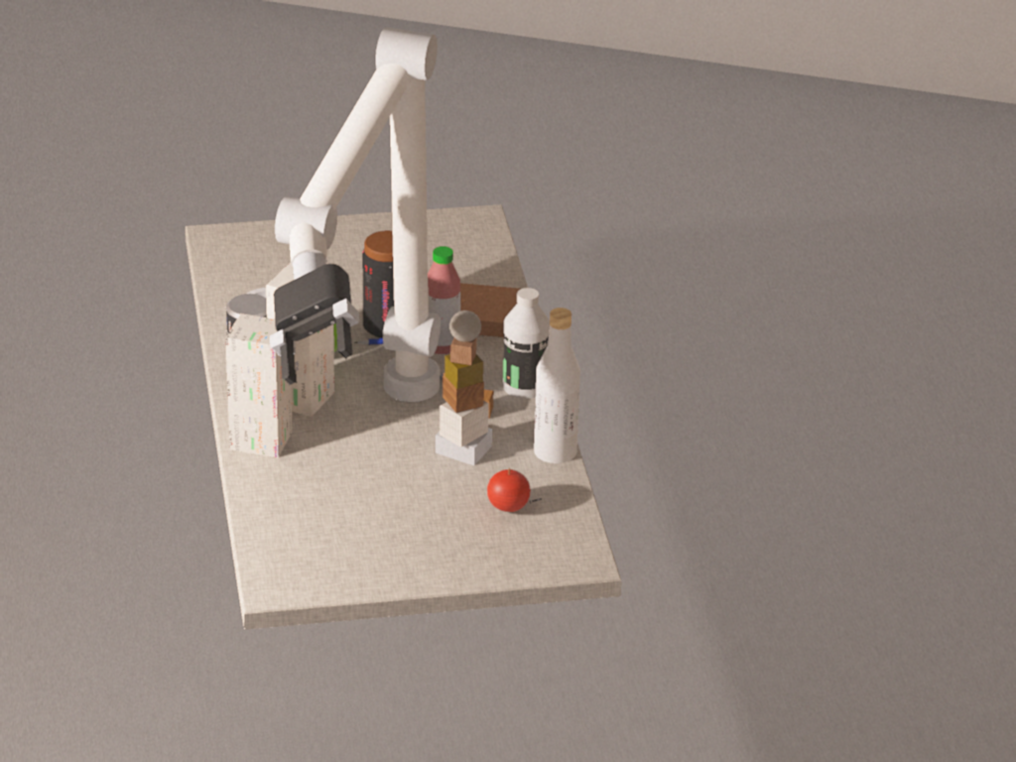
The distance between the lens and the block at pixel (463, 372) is 4.12 m.
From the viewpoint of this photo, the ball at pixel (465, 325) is 4.08 m away.
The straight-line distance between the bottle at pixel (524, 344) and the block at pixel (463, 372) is 0.19 m.
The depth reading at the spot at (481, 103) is 6.40 m.
